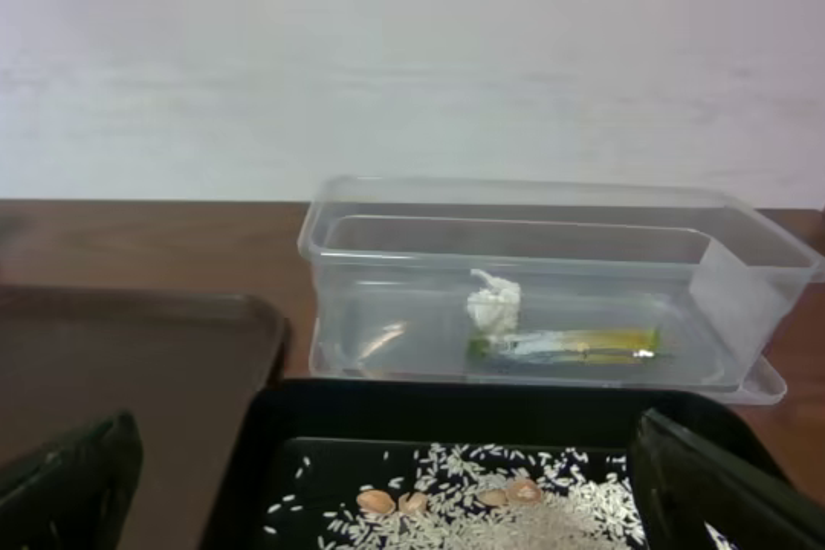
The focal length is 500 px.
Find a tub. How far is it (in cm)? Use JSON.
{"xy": [566, 291], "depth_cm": 34.6}
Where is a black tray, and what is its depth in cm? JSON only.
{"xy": [353, 420], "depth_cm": 29.8}
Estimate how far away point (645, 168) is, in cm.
58.8
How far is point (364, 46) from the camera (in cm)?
52.5
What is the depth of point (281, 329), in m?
0.388
